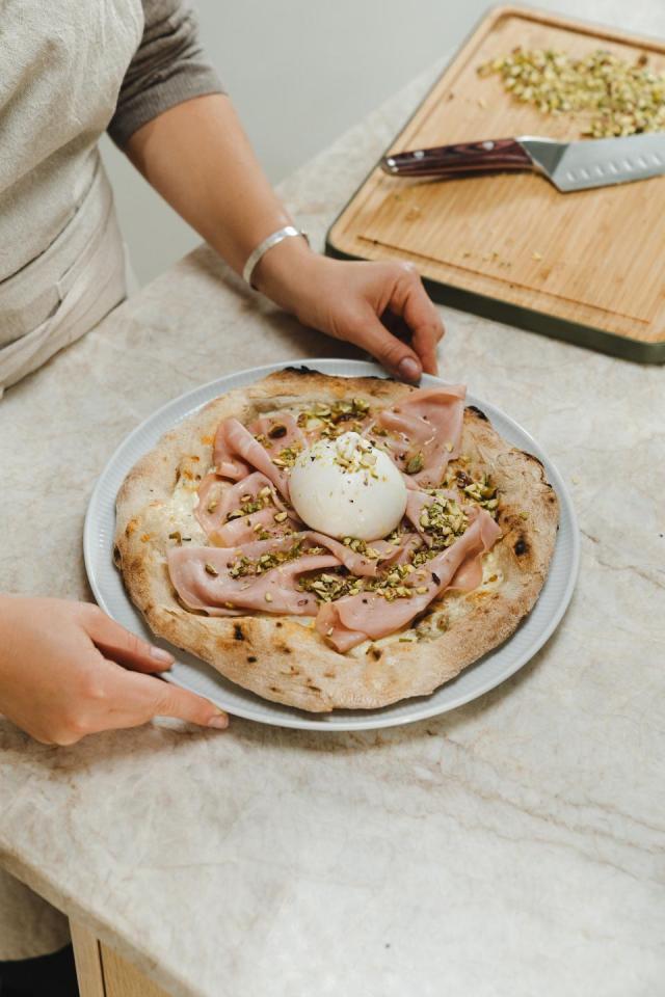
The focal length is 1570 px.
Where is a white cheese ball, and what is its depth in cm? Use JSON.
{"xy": [348, 488], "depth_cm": 98.0}
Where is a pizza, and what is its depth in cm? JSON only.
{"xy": [336, 538], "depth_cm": 99.2}
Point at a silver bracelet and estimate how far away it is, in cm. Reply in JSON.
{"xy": [267, 246], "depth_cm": 120.2}
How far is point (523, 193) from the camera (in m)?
1.313
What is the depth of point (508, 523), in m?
1.002
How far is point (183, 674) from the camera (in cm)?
94.4
